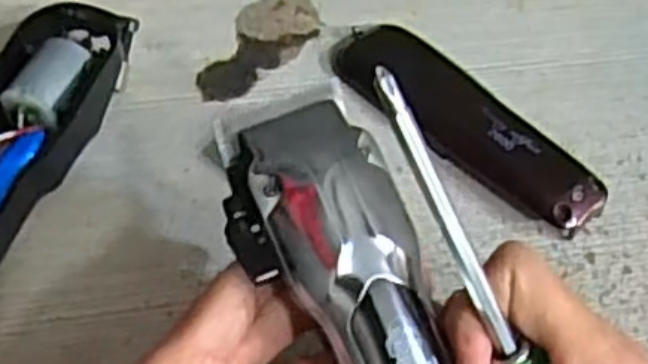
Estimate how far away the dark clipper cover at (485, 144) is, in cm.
41.6
